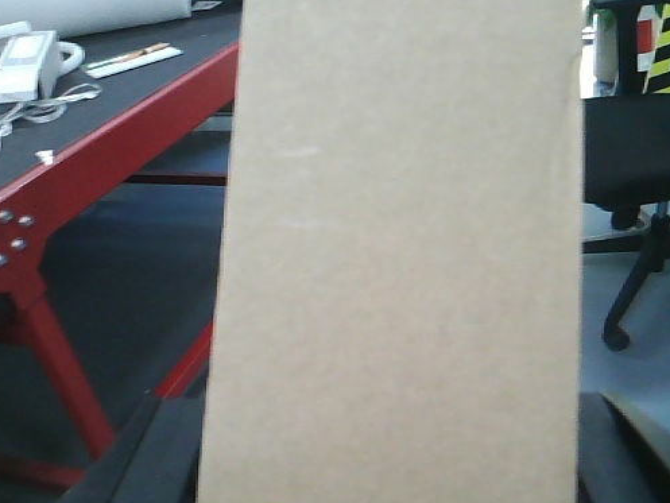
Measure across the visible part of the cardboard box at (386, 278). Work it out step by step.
Real span: about 4.6 cm
Endpoints: (220, 276), (580, 281)
Span in pixels = sqrt((580 - 220)^2 + (281 - 276)^2) = 360 px
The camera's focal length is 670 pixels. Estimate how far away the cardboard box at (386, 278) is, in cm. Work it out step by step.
Distance from the camera = focal length * real span / span in pixels = 670 * 4.6 / 360 = 8.6 cm
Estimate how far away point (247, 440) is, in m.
0.083
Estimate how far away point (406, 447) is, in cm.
8.3
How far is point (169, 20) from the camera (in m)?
1.885
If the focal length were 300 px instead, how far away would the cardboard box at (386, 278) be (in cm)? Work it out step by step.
Distance from the camera = focal length * real span / span in pixels = 300 * 4.6 / 360 = 3.8 cm
